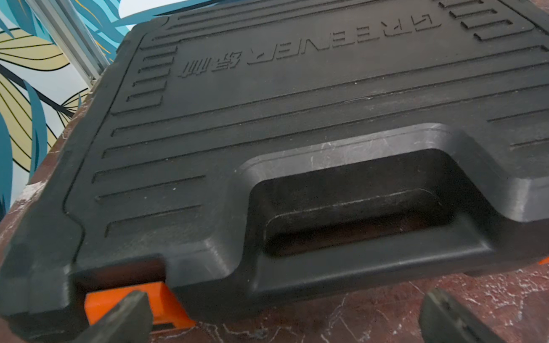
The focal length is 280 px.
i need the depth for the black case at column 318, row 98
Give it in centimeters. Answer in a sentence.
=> The scene depth at the black case at column 318, row 98 is 17.5 cm.
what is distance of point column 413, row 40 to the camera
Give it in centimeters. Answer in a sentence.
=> Looking through the camera, point column 413, row 40 is about 19.4 cm away.
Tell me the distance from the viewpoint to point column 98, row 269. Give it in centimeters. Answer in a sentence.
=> The range from the camera to point column 98, row 269 is 13.4 cm.
